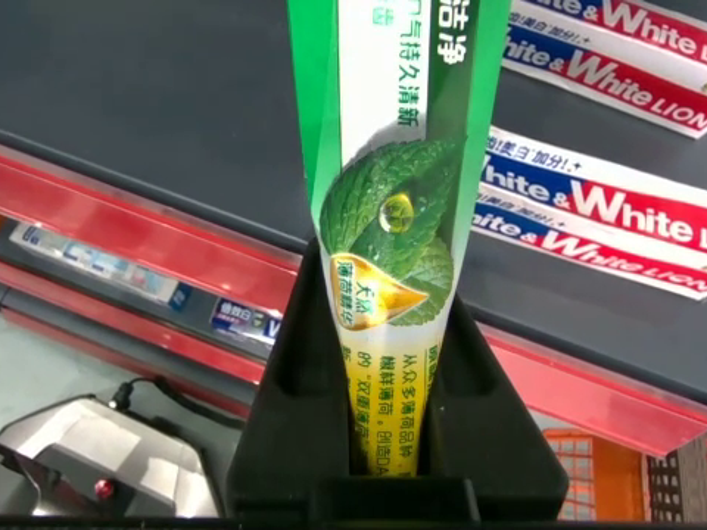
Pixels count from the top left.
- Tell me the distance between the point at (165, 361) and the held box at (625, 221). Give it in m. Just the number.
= 0.889
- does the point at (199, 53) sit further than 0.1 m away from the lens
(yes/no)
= Yes
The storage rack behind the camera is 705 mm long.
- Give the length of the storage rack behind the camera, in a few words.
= 705 mm
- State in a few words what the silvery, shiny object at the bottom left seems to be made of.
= metal
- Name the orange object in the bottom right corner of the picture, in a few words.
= a plastic basket or crate
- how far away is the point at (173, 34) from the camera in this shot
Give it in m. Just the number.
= 0.281
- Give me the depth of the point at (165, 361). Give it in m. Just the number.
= 0.925
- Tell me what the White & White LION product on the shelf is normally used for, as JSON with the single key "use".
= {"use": "brushing and cleaning teeth"}
